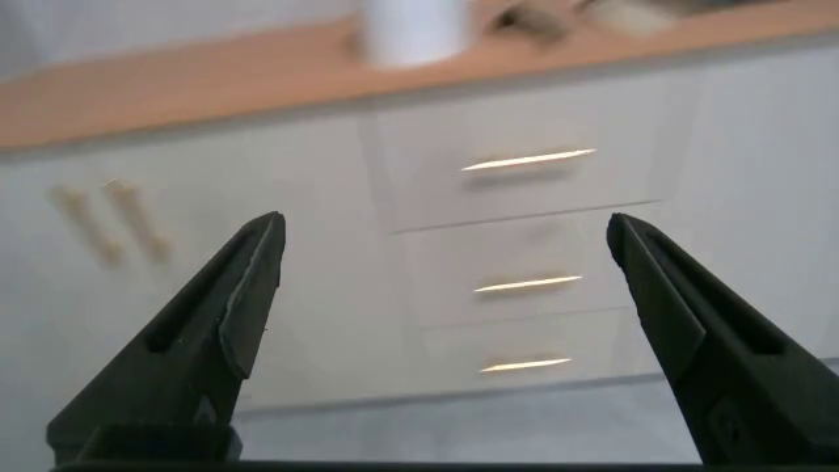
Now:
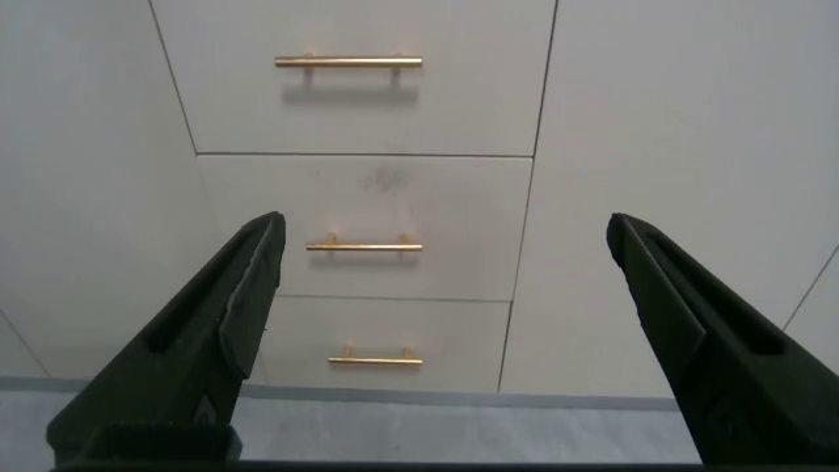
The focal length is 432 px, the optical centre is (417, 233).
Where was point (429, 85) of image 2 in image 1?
[587, 164]
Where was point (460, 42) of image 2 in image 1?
[611, 134]
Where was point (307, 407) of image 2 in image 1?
[454, 408]
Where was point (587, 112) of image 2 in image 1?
[704, 165]
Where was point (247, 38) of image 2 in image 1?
[449, 153]
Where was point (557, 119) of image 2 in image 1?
[680, 174]
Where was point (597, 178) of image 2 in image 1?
[709, 209]
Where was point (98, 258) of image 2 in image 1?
[301, 320]
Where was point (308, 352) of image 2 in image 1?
[464, 366]
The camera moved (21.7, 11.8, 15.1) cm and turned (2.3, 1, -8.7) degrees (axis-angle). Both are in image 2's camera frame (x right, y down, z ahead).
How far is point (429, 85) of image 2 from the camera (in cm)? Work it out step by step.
In image 1: (587, 164)
Lens distortion: small
Without the rotation = (587, 164) rotated by (-2.3, -1, 8.7) degrees = (585, 208)
Shift in x = 585 - 429 = 156 px
Pixels from centre = 585 - 417 = 168 px
Depth = (focal length * move right - pixels from centre * move ahead) / shift = (432 * 21.7 - 168 * 15.1) / 156 = (9374.4 - 2536.8) / 156 = 6837.6 / 156 = 43.8 cm
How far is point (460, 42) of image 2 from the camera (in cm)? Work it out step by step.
In image 1: (611, 134)
Lens distortion: small
Without the rotation = (611, 134) rotated by (-2.3, -1, 8.7) degrees = (612, 182)
Shift in x = 612 - 460 = 152 px
Pixels from centre = 612 - 417 = 195 px
Depth = (focal length * move right - pixels from centre * move ahead) / shift = (432 * 21.7 - 195 * 15.1) / 152 = (9374.4 - 2944.5) / 152 = 6429.9 / 152 = 42.3 cm
